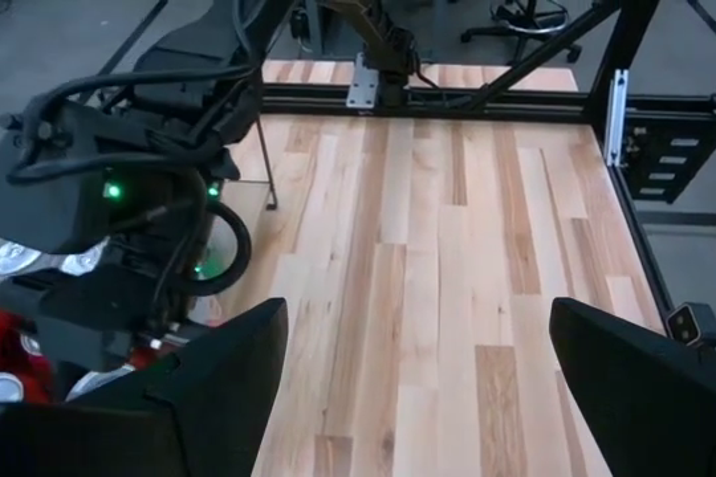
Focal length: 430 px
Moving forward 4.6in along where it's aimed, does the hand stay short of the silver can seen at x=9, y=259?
Yes.
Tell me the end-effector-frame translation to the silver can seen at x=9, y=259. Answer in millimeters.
left by 347, down by 91, forward by 259
